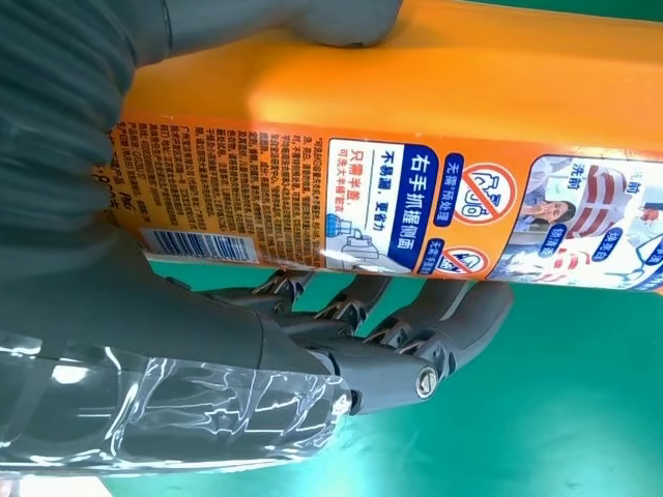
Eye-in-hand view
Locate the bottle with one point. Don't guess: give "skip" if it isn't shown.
(485, 124)
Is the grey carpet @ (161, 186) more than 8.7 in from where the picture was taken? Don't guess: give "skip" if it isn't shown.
skip
